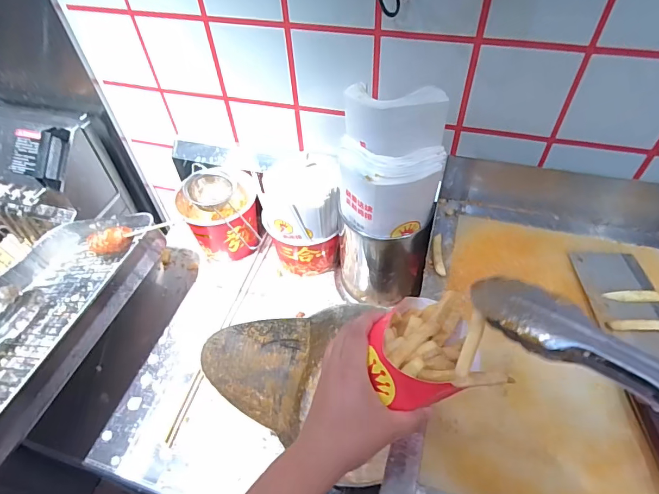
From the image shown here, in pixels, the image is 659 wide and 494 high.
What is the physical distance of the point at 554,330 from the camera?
0.885 ft

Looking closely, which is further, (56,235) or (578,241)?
(56,235)

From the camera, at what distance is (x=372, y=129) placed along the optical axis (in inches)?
18.46

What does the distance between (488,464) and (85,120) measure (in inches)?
31.45

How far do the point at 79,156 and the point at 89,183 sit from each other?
2.25 inches

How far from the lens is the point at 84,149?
2.448 ft

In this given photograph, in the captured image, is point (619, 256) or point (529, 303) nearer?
point (529, 303)

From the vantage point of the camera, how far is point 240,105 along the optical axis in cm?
66.5

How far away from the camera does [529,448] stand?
0.396 meters

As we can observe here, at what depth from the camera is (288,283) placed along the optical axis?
697 mm

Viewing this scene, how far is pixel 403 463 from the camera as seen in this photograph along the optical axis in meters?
0.394

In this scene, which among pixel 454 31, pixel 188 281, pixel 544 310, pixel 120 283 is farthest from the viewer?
pixel 188 281

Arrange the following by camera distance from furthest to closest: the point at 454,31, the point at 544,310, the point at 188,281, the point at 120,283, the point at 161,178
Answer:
the point at 161,178 → the point at 188,281 → the point at 120,283 → the point at 454,31 → the point at 544,310

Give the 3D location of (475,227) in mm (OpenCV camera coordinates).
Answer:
(200, -27, 580)

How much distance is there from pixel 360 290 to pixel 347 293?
25 millimetres

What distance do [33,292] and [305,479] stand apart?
54.2 cm

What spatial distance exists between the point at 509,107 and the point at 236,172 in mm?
418

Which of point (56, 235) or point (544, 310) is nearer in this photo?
point (544, 310)

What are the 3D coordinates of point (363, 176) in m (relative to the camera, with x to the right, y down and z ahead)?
(0.038, -0.079, 0.469)

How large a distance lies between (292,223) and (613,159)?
435mm

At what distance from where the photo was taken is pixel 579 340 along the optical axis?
0.858 ft

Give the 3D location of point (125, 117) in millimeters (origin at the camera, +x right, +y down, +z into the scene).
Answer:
(-372, -236, 759)

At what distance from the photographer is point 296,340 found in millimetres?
553
